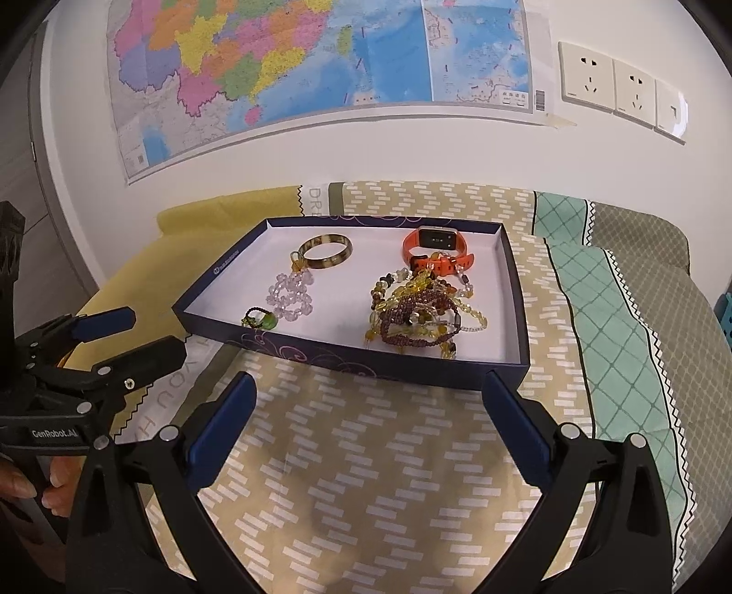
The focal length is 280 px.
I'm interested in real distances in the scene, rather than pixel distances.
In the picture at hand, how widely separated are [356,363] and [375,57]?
0.367 m

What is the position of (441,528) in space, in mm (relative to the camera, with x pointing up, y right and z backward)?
(-120, 37, -102)

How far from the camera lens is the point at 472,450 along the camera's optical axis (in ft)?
0.444

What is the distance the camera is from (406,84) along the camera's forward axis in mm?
290

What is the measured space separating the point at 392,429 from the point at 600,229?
0.389 m

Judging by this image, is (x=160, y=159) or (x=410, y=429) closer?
(x=410, y=429)

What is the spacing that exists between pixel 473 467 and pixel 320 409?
102 millimetres

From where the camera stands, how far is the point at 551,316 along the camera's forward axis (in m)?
0.199

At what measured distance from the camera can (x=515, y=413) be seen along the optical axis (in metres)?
0.078

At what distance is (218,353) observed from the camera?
0.217m

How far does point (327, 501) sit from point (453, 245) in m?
0.260

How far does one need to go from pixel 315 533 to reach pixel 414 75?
45.1cm

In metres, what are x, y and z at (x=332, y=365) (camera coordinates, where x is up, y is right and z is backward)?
(-0.049, -0.025, -0.189)

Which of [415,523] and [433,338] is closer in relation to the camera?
[415,523]

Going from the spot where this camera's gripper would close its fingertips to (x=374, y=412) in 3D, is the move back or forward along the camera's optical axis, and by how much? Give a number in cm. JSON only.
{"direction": "forward", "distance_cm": 3.6}

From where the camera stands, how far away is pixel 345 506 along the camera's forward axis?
0.391 ft

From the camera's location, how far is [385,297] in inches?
9.63

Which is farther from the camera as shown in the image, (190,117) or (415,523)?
(190,117)

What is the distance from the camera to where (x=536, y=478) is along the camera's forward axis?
5.7 centimetres

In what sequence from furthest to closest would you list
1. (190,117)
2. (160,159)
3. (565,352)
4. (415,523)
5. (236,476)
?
(160,159) > (190,117) > (565,352) > (236,476) > (415,523)

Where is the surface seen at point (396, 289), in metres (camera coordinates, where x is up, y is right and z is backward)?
(0.004, 0.023, -0.230)

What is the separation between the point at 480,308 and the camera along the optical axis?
0.222 m

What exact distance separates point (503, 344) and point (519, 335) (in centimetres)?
2.2

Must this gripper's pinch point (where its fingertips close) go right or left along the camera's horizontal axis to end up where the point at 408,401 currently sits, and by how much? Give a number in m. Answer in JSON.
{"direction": "right", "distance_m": 0.024}

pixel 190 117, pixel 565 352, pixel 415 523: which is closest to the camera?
pixel 415 523

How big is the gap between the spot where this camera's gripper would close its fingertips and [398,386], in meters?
0.058

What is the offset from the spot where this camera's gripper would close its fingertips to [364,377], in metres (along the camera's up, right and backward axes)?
(-0.021, -0.004, -0.059)
